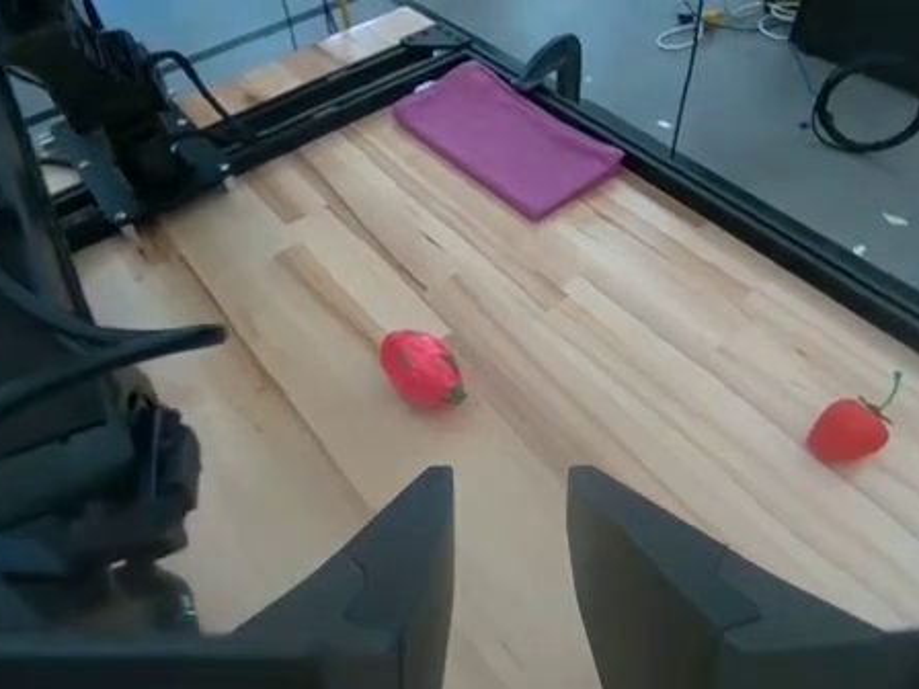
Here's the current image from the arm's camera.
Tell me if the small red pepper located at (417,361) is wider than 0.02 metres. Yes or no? Yes.
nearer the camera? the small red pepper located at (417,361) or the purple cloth small red pepper
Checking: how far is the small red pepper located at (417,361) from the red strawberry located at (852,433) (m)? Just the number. 0.288
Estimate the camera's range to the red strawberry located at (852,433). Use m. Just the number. 0.426
